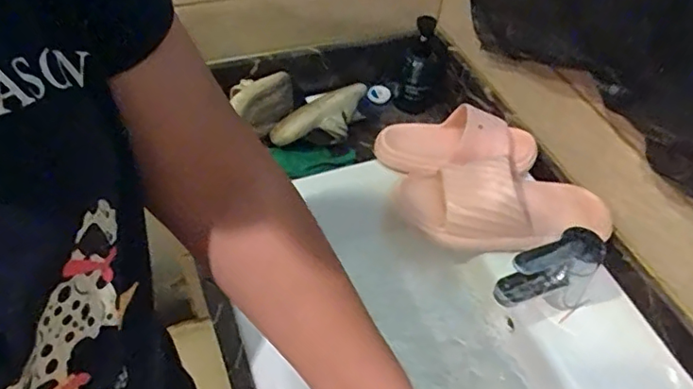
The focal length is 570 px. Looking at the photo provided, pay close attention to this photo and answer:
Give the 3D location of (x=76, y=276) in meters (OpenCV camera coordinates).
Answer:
(-0.123, 0.037, 0.259)

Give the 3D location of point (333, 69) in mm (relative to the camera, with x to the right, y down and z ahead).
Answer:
(-23, -226, 1025)

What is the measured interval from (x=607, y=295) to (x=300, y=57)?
638 mm

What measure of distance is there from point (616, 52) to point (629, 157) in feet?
0.522

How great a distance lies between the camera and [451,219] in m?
0.678

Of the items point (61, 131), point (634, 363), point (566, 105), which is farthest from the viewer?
point (566, 105)

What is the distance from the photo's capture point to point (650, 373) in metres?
0.619

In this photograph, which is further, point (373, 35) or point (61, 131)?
point (373, 35)

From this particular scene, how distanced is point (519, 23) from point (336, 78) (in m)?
0.370

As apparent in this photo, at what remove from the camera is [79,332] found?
276mm

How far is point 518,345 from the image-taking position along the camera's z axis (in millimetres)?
668

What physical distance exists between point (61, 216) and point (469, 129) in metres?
0.600

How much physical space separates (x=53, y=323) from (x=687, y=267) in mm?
659

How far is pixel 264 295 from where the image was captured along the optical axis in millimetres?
400

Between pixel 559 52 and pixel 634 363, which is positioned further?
pixel 559 52

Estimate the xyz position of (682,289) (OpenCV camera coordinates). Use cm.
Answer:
(39.3, 11.1, 66.5)

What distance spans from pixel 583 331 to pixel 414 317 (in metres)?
0.195

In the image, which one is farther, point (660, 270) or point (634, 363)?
point (660, 270)

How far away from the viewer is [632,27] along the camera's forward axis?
1.792ft

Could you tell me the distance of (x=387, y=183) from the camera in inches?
30.52

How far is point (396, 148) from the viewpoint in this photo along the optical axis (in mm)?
774

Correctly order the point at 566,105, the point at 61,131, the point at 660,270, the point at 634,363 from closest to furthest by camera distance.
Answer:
the point at 61,131
the point at 634,363
the point at 660,270
the point at 566,105

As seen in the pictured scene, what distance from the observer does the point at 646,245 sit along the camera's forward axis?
0.705m
